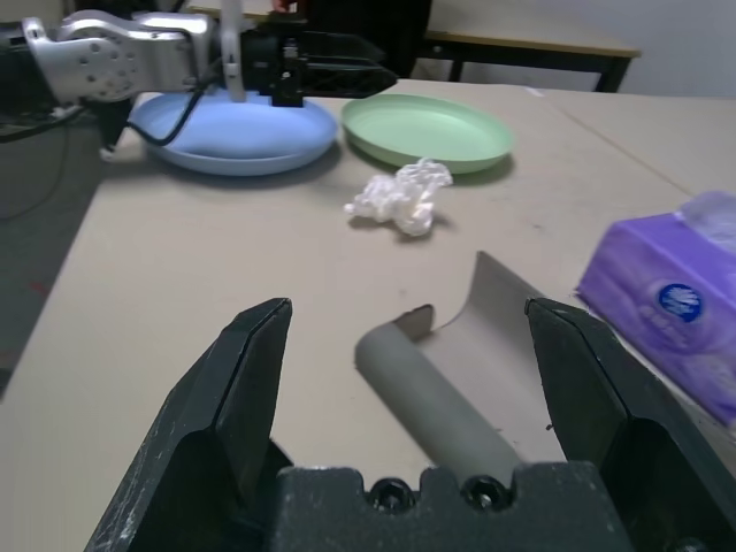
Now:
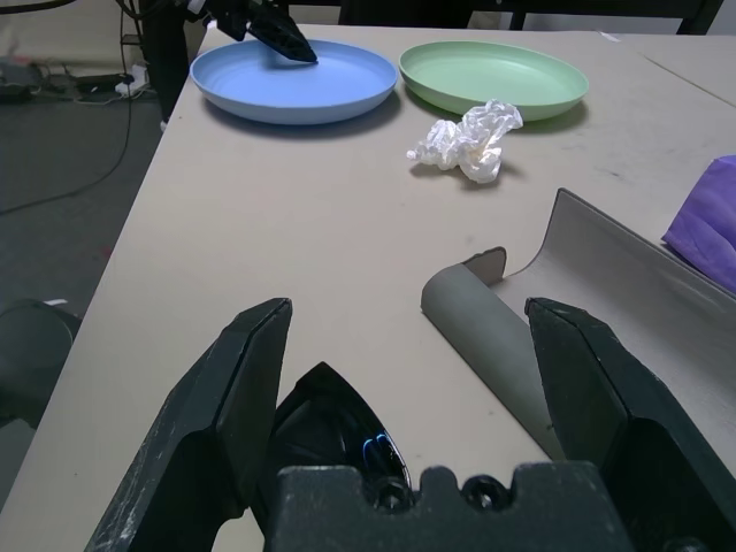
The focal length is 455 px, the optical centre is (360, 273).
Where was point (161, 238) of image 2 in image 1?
[96, 295]
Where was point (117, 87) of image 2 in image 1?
[52, 112]
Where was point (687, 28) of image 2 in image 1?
[602, 83]
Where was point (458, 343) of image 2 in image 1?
[388, 399]
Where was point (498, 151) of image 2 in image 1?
[430, 206]
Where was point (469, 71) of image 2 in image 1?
[407, 123]
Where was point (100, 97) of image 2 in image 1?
[33, 120]
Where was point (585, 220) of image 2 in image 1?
[503, 280]
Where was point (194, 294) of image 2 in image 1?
[129, 355]
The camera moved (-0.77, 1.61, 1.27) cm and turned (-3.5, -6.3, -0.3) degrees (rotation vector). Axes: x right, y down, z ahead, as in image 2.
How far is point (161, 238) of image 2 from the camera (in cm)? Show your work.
In image 1: (96, 295)
Lens distortion: small
Corrected for the turn = (96, 295) rotated by (3.5, 6.3, 0.3) degrees = (159, 266)
Disparity in y = 266 - 238 = 28 px
Pixels from centre = 266 - 273 = -7 px
Depth = (focal length * move down - pixels from centre * move ahead) / disparity = (455 * 1.61 - (-7) * 1.27) / 28 = (732.55 - (-8.89)) / 28 = 741.44 / 28 = 26.5 cm
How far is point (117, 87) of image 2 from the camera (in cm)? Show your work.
In image 1: (52, 112)
Lens distortion: small
Corrected for the turn = (52, 112) rotated by (3.5, 6.3, 0.3) degrees = (115, 90)
Disparity in y = 90 - 87 = 3 px, too small to triangulate
Estimated depth ~ 235.2 cm
